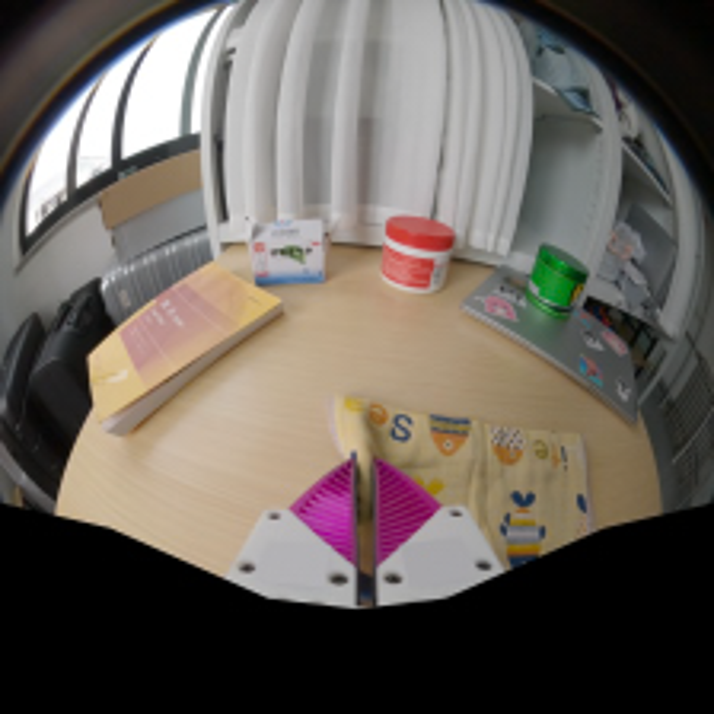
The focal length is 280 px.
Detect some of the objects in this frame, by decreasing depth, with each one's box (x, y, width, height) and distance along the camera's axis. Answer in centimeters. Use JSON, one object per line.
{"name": "gray suitcase", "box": [102, 230, 112, 95], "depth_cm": 51.5}
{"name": "white small box", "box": [249, 220, 76, 67], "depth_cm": 33.8}
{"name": "white jar with red lid", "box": [382, 217, 74, 76], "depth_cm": 32.6}
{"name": "green jar", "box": [526, 245, 64, 74], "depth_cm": 31.0}
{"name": "gray laptop", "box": [462, 268, 176, 156], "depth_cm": 29.4}
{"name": "yellow thick book", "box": [89, 261, 195, 176], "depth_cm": 24.3}
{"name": "yellow patterned cloth", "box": [332, 395, 261, 172], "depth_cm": 16.6}

